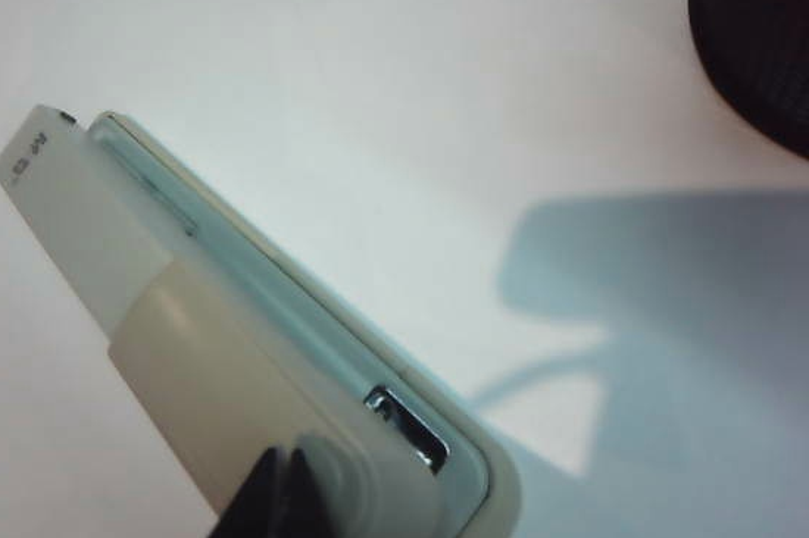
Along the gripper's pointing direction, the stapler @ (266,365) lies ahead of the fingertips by 2.1 cm.
